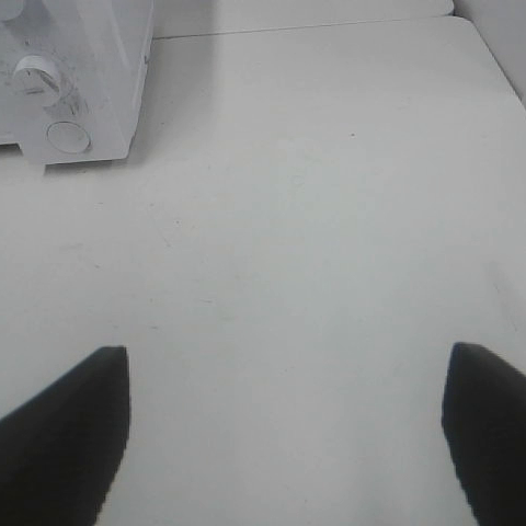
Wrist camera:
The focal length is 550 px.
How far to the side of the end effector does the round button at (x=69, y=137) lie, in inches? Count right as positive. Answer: -7.3
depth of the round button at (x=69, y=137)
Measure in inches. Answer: 19.4
